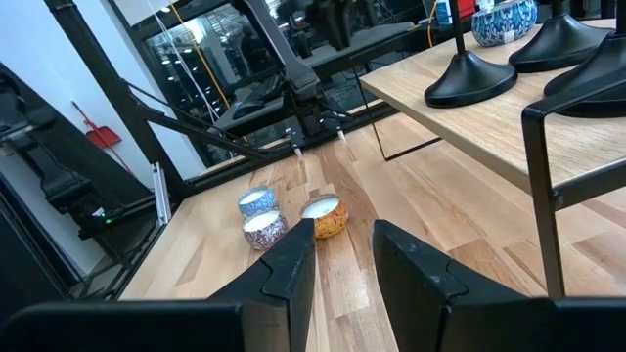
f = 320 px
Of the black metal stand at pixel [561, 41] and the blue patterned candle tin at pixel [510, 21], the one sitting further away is the blue patterned candle tin.
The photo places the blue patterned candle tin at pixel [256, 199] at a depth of 52.1 centimeters.
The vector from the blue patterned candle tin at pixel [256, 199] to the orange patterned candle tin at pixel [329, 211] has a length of 16.7 centimeters.
